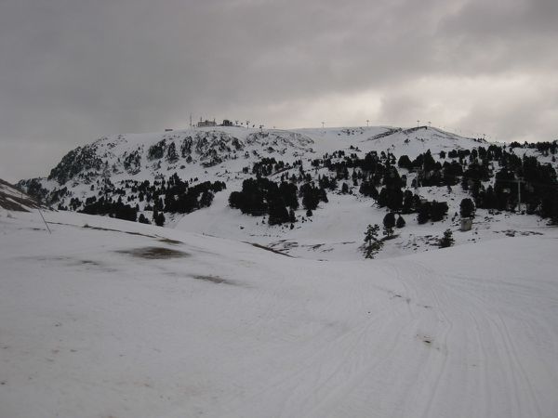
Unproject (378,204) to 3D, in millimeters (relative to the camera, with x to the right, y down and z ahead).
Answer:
(19559, -826, 66312)

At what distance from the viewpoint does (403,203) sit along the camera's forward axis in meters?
61.5

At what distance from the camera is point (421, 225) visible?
5325 centimetres

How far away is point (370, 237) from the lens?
139 ft

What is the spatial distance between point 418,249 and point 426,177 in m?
43.7

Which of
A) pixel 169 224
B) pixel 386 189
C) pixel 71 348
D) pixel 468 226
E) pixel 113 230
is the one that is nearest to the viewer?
pixel 71 348

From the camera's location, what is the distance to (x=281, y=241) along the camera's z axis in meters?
58.1

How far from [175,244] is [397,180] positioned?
64434 mm

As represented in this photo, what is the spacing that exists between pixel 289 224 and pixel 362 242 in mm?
23638

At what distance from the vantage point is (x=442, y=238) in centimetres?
3897

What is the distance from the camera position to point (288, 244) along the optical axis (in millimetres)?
53125

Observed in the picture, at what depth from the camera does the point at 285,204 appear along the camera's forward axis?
75.0m

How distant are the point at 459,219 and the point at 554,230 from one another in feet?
42.1

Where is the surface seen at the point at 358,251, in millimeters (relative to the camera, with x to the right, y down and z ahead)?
(10338, 5501, 43656)

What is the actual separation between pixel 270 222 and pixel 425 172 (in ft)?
129

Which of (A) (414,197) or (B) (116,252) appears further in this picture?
(A) (414,197)

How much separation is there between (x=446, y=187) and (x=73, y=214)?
64.3 m

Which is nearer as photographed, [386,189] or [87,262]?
[87,262]

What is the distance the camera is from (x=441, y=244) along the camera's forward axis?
3572cm

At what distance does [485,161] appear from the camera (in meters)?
78.4

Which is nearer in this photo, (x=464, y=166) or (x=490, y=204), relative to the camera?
(x=490, y=204)

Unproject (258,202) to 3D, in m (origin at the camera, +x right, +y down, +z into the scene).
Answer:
(-4.81, -1.60, 77.25)

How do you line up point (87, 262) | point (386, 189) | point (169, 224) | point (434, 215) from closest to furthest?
point (87, 262), point (434, 215), point (386, 189), point (169, 224)
